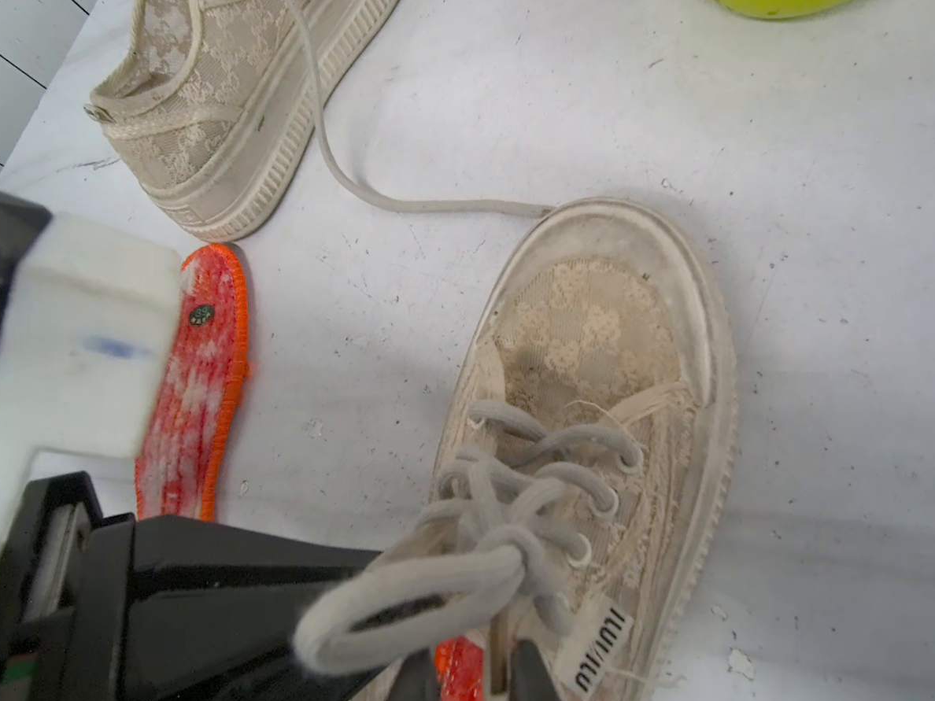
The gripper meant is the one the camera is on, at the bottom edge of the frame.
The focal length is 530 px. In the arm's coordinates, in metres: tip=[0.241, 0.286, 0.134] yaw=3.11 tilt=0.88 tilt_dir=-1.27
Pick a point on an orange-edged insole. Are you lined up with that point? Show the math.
Orange-edged insole: at (179, 460)
Where the gripper would land if lowered straight down: (556, 639)
Offset right in the picture ≈ -0.212 m
Offset up in the picture ≈ 0.070 m
Picture right, in the arm's axes = (cos(yaw), sin(yaw)) = (cos(3.11), sin(3.11)) = (-1.000, 0.032)
Picture up, in the arm's axes = (-sin(yaw), cos(yaw)) = (-0.032, -1.000)
Move = offset right * picture right + offset up * picture up = -0.212 * (-1.000, 0.032) + 0.070 * (-0.032, -1.000) = (0.210, -0.077) m
New position = tip + move = (0.241, 0.286) + (0.210, -0.077) = (0.451, 0.209) m
Length of the move = sqrt(0.210^2 + (-0.077)^2) = 0.224 m
Lined up (within 0.02 m)? 0.224 >= 0.02, so no
